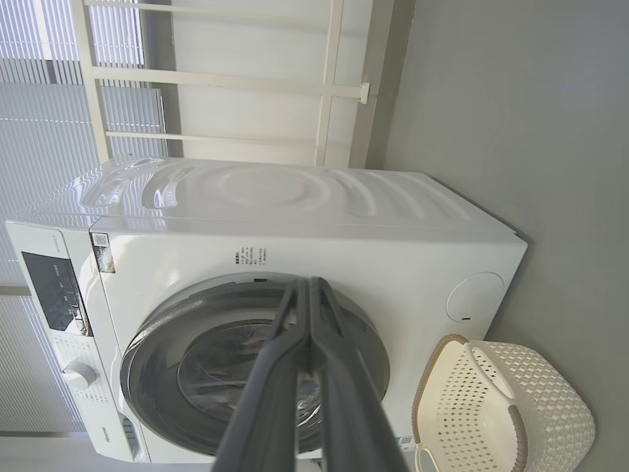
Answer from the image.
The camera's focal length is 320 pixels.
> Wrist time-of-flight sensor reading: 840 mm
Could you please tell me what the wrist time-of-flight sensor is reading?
The wrist time-of-flight sensor is reading 840 mm.
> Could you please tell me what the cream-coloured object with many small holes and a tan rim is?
A laundry basket
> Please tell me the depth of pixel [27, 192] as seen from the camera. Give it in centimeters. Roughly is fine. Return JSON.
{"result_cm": 113}
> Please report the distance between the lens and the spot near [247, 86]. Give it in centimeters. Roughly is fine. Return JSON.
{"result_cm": 105}
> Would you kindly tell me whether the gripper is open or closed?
It looks closed.
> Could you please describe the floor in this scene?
The floor is plain, smooth and grey.
